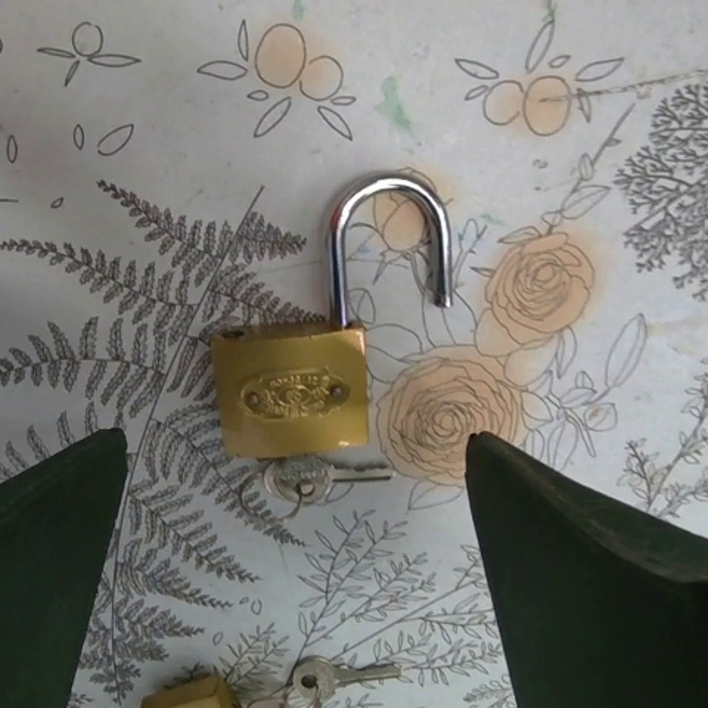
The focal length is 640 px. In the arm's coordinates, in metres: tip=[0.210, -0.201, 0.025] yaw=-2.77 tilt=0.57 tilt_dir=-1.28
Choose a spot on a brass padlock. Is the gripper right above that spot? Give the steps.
Brass padlock: at (291, 368)
Where the gripper would land: (294, 428)
Offset right in the image: about -0.001 m
Offset up in the image: about 0.015 m
Image right, in the arm's axes = (cos(yaw), sin(yaw)) = (cos(-2.77), sin(-2.77)) = (-0.932, -0.363)
Image up, in the arm's axes = (-sin(yaw), cos(yaw)) = (0.363, -0.932)
Move = offset right * image right + offset up * image up = -0.001 * (-0.932, -0.363) + 0.015 * (0.363, -0.932) = (0.006, -0.014) m
New position = tip + move = (0.210, -0.201) + (0.006, -0.014) = (0.216, -0.215) m
Distance to move = sqrt(0.006^2 + (-0.014)^2) = 0.015 m
Lined up (within 0.02 m)? 0.015 < 0.02, so yes
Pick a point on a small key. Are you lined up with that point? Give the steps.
Small key: at (322, 677)
Where the gripper would land: (294, 428)
Offset right in the image: about 0.009 m
Offset up in the image: about -0.092 m
Image right, in the arm's axes = (cos(yaw), sin(yaw)) = (cos(-2.77), sin(-2.77)) = (-0.932, -0.363)
Image up, in the arm's axes = (-sin(yaw), cos(yaw)) = (0.363, -0.932)
Move = offset right * image right + offset up * image up = 0.009 * (-0.932, -0.363) + (-0.092) * (0.363, -0.932) = (-0.042, 0.082) m
New position = tip + move = (0.210, -0.201) + (-0.042, 0.082) = (0.168, -0.119) m
Distance to move = sqrt((-0.042)^2 + 0.082^2) = 0.092 m
Lined up (within 0.02 m)? 0.092 >= 0.02, so no
